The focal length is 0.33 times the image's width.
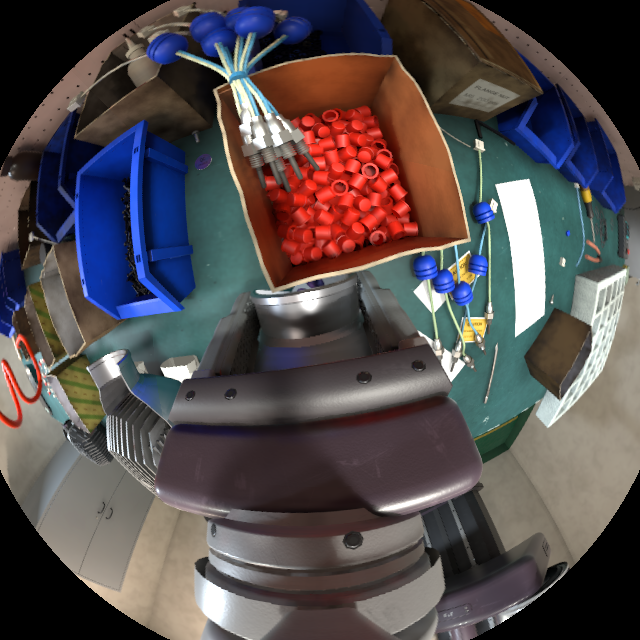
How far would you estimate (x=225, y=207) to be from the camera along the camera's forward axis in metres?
0.162

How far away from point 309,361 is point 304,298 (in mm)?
35

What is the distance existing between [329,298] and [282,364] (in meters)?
0.047

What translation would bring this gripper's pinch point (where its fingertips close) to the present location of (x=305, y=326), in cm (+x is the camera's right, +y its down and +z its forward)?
(0.2, 2.0, -2.9)

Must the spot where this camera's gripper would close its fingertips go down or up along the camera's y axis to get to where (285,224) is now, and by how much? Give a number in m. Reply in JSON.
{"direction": "up", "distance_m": 0.054}

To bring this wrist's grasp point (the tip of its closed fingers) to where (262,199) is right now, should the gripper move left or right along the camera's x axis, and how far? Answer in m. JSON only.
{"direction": "left", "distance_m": 0.030}

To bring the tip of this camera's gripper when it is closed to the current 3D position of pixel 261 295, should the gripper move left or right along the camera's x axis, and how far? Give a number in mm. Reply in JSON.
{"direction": "left", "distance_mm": 26}

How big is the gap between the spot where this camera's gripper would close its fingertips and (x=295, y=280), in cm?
4.9

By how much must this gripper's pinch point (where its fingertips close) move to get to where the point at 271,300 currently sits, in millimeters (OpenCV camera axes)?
(-18, 5, -32)

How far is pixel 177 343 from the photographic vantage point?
20.9 centimetres

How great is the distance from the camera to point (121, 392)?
0.601 feet

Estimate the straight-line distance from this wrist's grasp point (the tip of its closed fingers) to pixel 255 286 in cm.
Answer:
6.4

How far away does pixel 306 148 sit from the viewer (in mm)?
95

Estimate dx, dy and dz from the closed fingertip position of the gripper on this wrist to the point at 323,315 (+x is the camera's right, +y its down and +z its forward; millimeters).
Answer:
(12, 14, -29)

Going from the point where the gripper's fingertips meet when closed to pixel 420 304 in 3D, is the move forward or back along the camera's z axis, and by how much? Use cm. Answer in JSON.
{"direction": "forward", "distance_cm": 4.8}

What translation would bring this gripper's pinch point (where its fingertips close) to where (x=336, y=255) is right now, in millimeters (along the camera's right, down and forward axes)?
(22, -31, -3)

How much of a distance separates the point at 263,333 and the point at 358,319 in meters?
0.066

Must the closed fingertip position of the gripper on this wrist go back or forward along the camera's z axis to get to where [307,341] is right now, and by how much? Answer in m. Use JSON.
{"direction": "back", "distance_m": 0.027}

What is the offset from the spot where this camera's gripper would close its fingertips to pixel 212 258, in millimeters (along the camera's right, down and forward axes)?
(-92, -42, 26)

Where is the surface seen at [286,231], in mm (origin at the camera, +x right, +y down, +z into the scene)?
(-24, -63, 140)
